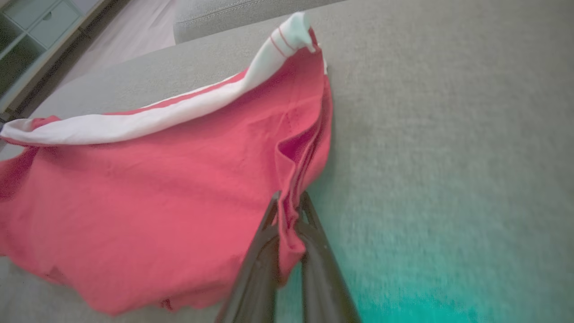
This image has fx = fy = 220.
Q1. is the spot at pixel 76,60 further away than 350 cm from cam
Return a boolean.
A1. false

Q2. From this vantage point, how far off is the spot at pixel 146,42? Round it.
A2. It's roughly 140 cm from the lens.

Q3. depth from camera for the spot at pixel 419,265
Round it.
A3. I'd say 8 cm.

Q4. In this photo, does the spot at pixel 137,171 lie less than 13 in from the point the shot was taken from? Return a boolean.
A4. true

